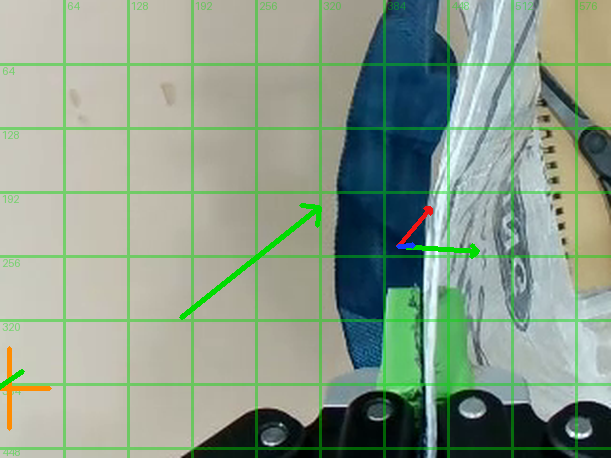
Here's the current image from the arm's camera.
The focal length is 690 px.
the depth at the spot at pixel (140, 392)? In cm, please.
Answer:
40.6cm
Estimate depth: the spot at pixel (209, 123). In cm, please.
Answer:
37.5cm
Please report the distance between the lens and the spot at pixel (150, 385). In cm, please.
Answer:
40.4cm
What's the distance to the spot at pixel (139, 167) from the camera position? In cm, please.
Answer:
38.4cm
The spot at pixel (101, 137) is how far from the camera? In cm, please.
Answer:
38.5cm
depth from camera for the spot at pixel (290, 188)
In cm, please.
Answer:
37.4cm
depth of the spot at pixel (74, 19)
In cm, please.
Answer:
37.7cm
